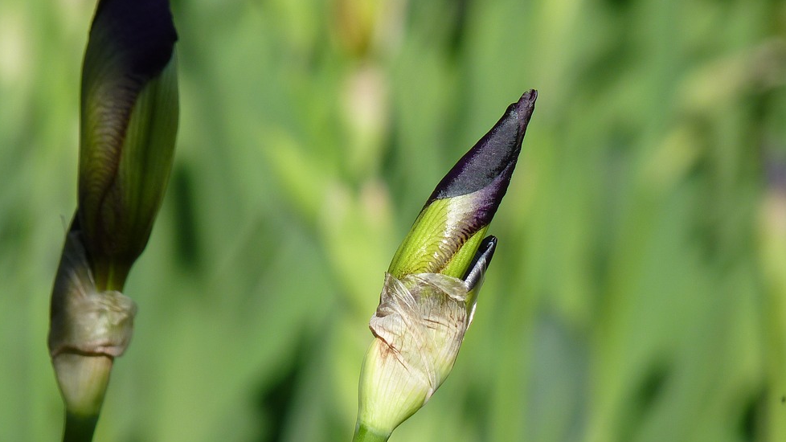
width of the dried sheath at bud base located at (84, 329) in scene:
1.5 centimeters.
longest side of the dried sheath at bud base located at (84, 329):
3.5 centimeters.
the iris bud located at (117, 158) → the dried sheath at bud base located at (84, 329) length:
3.3 centimeters.
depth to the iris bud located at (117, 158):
26.0 centimeters.
